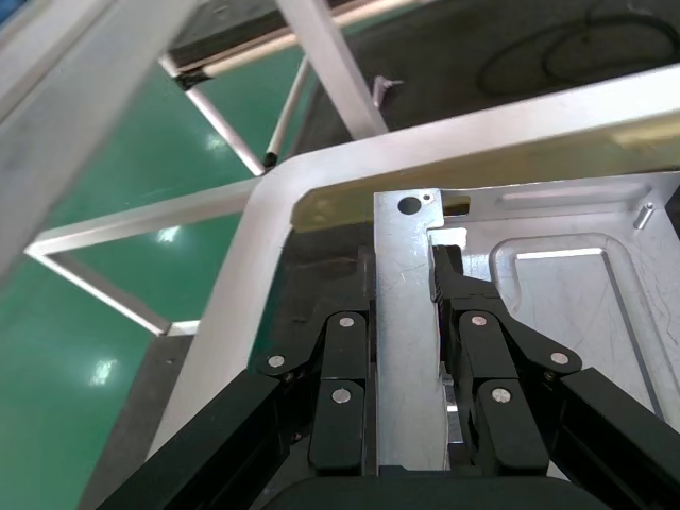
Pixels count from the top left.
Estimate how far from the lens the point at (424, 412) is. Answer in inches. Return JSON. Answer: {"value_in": 5.1}
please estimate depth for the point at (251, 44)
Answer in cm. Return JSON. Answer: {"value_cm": 77.5}
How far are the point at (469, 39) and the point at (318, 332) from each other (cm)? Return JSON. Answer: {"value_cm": 123.2}
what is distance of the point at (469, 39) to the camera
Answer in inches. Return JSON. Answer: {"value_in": 45.7}
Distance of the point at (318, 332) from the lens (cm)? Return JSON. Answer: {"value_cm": 12.2}
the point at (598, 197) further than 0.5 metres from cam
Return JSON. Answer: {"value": false}
